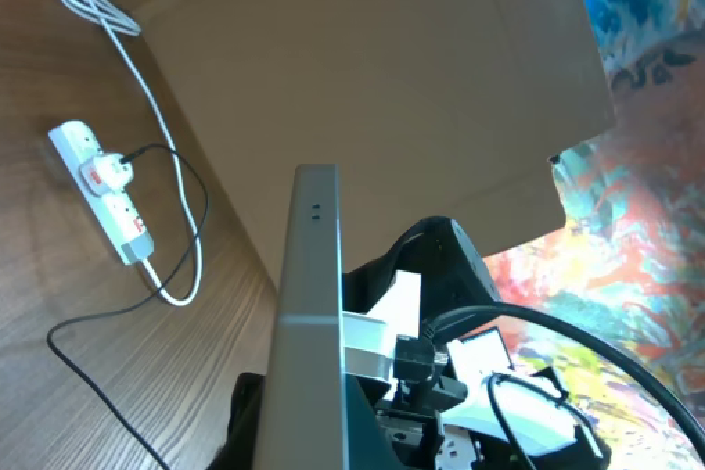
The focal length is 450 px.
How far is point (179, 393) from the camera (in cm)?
62.4
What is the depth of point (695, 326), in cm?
247.7
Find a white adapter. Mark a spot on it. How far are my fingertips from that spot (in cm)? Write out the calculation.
Where the fingertips would meet: at (308, 396), depth ~ 9.5 cm
White adapter: at (100, 175), depth ~ 56.2 cm
Ahead = object depth - fingertip depth = 56.2 - 9.5 = 46.7 cm
Right of the fingertips ~ -26.6 cm
Down from the fingertips ~ -11.1 cm
Straight-line distance = sqrt(ahead**2 + right**2 + down**2) = sqrt(46.7**2 + (-26.6)**2 + (-11.1)**2) = 54.9 cm
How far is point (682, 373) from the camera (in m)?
2.567
